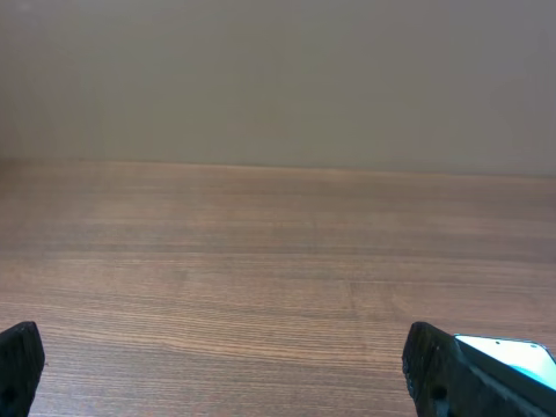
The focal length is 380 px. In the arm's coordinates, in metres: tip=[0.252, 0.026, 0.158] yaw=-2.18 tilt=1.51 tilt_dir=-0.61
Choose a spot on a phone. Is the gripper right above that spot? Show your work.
Phone: at (521, 353)
Where the gripper would land: below the image
Error right in the image ≈ 0.232 m
Error up in the image ≈ 0.133 m
Image right, in the arm's axes = (cos(yaw), sin(yaw)) = (cos(-2.18), sin(-2.18)) = (-0.572, -0.820)
Image up, in the arm's axes = (-sin(yaw), cos(yaw)) = (0.820, -0.572)
Move = error right × image right + error up × image up = 0.232 × (-0.572, -0.820) + 0.133 × (0.820, -0.572) = (-0.024, -0.266) m
Goal = tip + move = (0.252, 0.026) + (-0.024, -0.266) = (0.228, -0.240) m
Length of the move = √((-0.024)² + (-0.266)²) = 0.267 m
Lined up (within 0.02 m)? 0.267 ≥ 0.02, so no
